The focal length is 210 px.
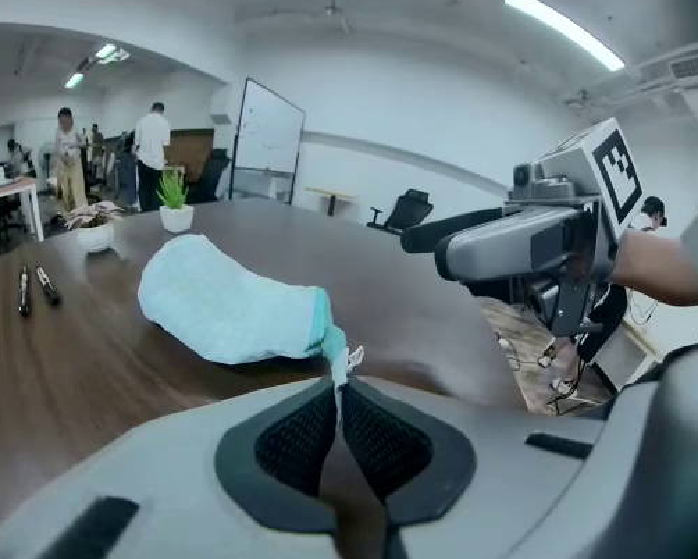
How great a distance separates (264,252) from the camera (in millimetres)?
357

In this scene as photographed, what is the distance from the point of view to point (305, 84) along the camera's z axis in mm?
2228

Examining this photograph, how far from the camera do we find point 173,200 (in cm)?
30.9

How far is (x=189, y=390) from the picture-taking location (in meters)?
0.121

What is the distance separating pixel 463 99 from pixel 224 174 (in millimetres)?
3433

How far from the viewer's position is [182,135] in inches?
108.61

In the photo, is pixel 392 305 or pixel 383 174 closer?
pixel 392 305

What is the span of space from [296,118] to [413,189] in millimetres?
1824

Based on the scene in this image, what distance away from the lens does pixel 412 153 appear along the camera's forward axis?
2.514 meters

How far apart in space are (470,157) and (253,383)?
3252 mm

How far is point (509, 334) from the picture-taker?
2042 millimetres

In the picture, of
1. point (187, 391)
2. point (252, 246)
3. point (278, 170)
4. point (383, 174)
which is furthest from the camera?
point (383, 174)

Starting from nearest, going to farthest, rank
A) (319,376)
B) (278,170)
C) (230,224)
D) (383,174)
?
(319,376)
(230,224)
(278,170)
(383,174)

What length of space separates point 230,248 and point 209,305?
0.692 ft

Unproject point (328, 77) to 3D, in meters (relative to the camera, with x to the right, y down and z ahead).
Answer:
(-0.224, -2.742, 2.159)

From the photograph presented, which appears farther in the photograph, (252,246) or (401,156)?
(401,156)

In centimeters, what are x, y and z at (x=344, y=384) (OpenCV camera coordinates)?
(-0.2, 5.4, 10.1)

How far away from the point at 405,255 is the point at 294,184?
2.889 meters

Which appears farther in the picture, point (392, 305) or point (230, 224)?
point (230, 224)

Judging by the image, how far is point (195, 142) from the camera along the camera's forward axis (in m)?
2.808

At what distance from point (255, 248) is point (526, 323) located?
3355 mm

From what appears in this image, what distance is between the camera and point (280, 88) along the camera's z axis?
2.275 metres

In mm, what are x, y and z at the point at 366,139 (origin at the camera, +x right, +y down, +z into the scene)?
(254, -1855, 2484)
